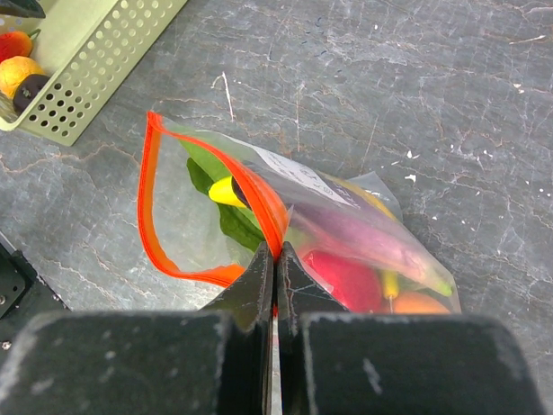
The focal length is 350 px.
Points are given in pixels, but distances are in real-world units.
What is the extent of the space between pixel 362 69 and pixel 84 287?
1.330 feet

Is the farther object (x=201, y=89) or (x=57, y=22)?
(x=57, y=22)

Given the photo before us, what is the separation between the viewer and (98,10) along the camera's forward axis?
19.36 inches

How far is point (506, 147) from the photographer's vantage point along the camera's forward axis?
0.34m

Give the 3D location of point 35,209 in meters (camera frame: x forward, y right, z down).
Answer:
(0.445, -0.306, 0.002)

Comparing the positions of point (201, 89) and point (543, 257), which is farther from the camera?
point (201, 89)

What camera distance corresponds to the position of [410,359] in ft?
0.10

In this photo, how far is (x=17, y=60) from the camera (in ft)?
1.43

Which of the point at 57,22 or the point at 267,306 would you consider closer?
the point at 267,306

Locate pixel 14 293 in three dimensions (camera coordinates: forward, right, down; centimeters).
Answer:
(41.3, -30.9, 10.2)

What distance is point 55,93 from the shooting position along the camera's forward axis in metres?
0.39

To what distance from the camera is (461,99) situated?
0.36 meters

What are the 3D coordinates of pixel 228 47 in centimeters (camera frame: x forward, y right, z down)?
(43.4, -5.9, -19.9)

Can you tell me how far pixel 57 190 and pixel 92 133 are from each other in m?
0.08

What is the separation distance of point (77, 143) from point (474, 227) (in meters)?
0.47

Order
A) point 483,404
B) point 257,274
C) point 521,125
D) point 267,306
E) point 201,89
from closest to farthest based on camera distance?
point 483,404 → point 267,306 → point 257,274 → point 521,125 → point 201,89

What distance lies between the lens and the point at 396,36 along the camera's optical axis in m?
0.39

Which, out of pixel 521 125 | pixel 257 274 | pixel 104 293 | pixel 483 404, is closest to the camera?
pixel 483 404

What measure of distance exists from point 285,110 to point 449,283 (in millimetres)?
247

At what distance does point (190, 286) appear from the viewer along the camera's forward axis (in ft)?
1.25

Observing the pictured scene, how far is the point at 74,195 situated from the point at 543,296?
51.7 cm

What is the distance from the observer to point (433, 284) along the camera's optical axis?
0.959 ft

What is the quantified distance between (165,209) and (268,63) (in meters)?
0.21
